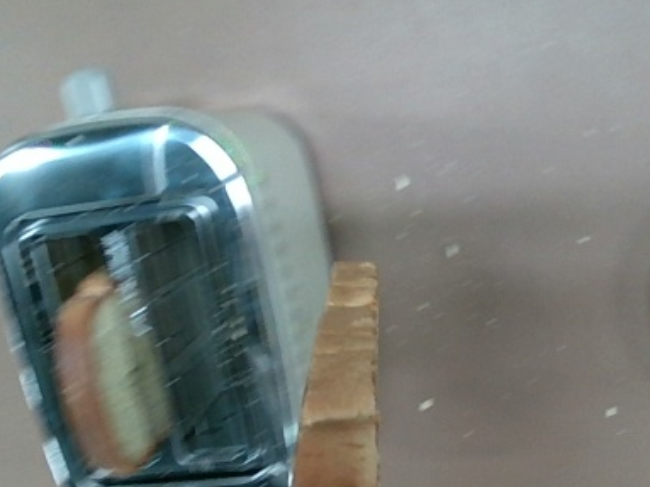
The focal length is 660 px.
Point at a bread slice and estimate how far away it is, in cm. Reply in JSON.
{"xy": [112, 394], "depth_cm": 33.3}
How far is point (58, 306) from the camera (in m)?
0.362
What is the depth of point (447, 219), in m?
0.509
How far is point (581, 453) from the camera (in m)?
0.550
